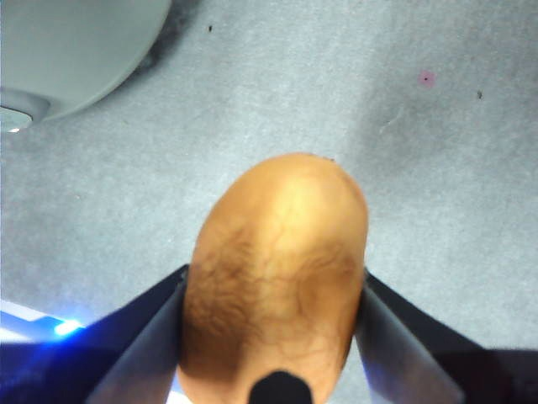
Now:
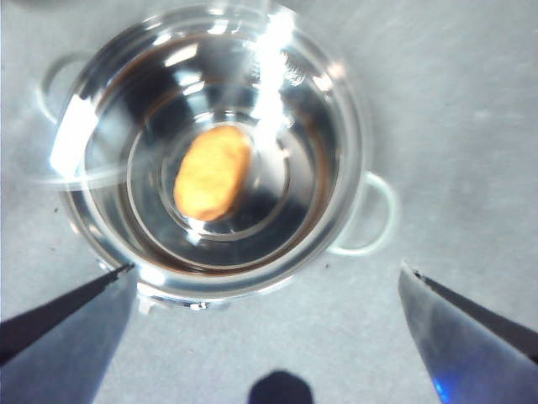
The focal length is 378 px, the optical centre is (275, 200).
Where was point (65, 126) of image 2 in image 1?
out of view
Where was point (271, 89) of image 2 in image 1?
out of view
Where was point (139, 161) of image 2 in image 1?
out of view
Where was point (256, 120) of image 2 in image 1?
out of view
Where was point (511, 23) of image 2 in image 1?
out of view
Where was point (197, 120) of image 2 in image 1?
out of view
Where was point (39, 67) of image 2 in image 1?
out of view
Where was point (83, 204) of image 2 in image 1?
out of view
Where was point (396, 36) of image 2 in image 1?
out of view
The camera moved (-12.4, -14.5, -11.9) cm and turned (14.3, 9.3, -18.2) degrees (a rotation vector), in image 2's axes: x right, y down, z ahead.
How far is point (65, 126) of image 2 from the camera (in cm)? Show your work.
Same point in image 1: out of view, so can't triangulate
Depth by eye ≈ 30.2 cm
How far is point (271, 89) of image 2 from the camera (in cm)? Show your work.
Same point in image 1: out of view, so can't triangulate
Depth by eye ≈ 35.7 cm
